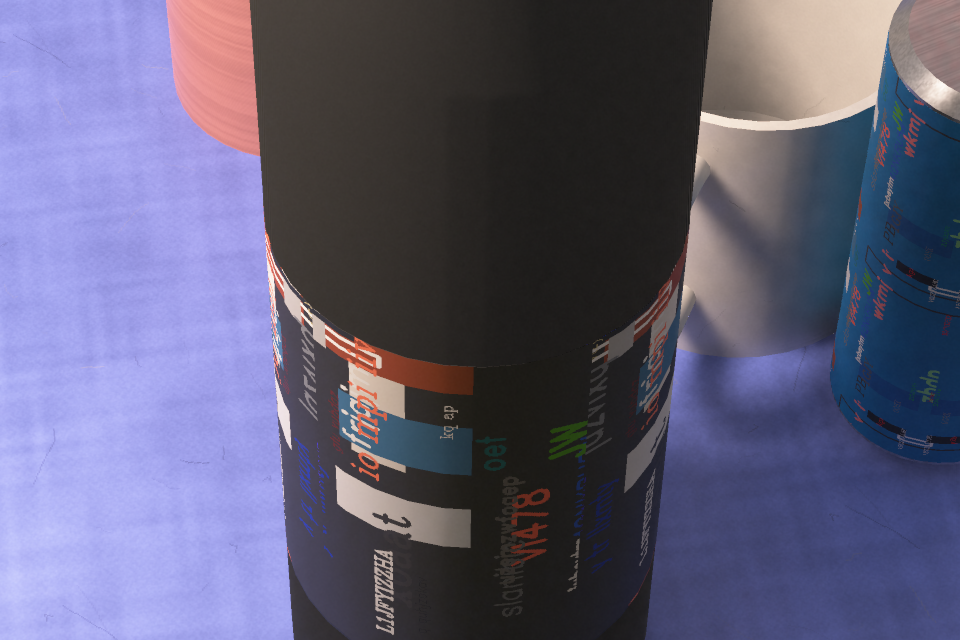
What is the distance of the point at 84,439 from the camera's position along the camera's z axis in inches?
29.63

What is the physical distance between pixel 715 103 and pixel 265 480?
176mm

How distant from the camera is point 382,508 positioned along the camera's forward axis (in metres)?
0.62

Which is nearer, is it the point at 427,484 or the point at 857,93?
the point at 427,484

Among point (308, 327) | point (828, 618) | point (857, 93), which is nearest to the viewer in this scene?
point (308, 327)

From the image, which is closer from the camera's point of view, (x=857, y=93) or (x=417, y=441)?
(x=417, y=441)

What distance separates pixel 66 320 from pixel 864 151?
217 millimetres

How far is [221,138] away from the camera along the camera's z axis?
816 mm

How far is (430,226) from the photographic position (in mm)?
541

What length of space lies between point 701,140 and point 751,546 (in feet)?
0.34

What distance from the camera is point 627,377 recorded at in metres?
0.60

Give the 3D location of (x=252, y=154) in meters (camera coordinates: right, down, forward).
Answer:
(-0.064, -0.046, 0.815)

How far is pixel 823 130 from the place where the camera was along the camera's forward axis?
2.317ft

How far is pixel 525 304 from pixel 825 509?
0.675ft

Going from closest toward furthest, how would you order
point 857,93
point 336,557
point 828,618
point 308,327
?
point 308,327, point 336,557, point 828,618, point 857,93

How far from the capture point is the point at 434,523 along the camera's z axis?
616mm

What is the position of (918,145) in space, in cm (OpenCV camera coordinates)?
(10.0, -4.0, 66.4)

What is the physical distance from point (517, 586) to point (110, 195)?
0.22 meters

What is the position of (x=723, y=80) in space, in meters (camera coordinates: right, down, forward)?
(0.068, -0.067, 0.814)

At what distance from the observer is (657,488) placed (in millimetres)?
655

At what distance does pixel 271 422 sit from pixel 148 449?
33mm

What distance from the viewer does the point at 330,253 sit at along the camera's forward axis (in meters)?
0.56
